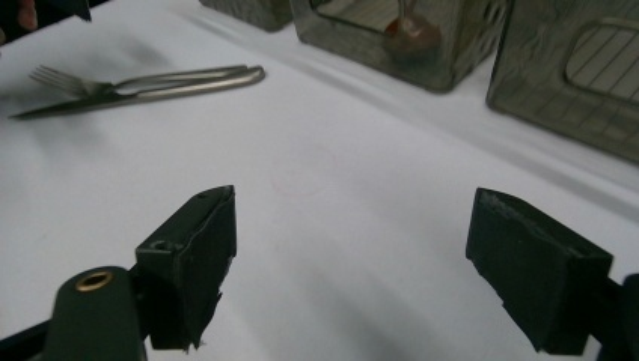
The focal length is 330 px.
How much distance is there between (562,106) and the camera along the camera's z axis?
16.2cm

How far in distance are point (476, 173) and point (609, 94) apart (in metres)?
0.064

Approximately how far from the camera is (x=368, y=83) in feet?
0.753

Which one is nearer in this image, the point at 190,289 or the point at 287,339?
the point at 190,289

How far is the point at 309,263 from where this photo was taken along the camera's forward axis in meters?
0.152

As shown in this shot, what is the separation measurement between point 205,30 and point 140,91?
0.109m

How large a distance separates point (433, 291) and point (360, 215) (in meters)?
0.048

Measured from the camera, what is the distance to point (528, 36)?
0.508ft

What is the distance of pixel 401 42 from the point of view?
20.5 centimetres

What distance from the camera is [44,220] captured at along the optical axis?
209mm

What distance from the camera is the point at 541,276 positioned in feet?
0.226

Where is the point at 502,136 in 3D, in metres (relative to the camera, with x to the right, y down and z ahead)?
(0.101, -0.024, 0.179)

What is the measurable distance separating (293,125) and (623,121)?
0.170 m

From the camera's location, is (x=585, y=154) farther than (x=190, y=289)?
Yes

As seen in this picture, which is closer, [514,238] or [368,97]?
[514,238]

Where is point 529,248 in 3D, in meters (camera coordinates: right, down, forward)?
(0.047, 0.015, 0.073)

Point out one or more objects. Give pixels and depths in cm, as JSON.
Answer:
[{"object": "fork", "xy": [76, 80], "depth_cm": 30.5}]

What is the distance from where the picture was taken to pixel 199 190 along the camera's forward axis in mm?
198
